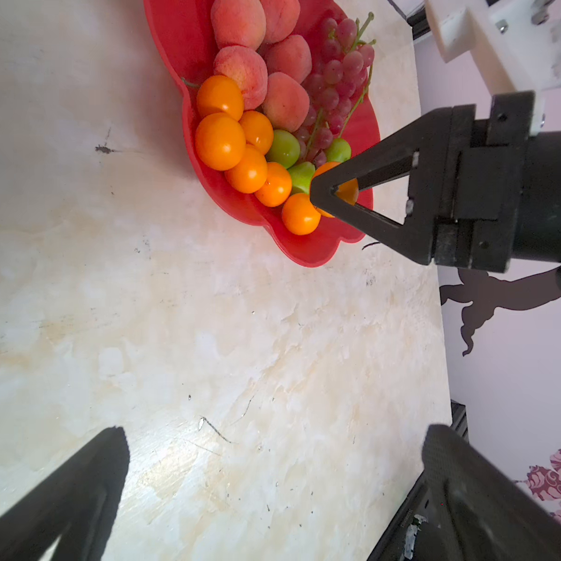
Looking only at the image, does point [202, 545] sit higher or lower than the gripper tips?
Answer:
lower
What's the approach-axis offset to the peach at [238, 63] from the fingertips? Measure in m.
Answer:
0.19
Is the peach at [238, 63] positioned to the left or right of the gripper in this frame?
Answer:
left
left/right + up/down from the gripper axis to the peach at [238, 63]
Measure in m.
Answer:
left: 0.02, up: 0.11
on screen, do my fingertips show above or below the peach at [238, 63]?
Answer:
below
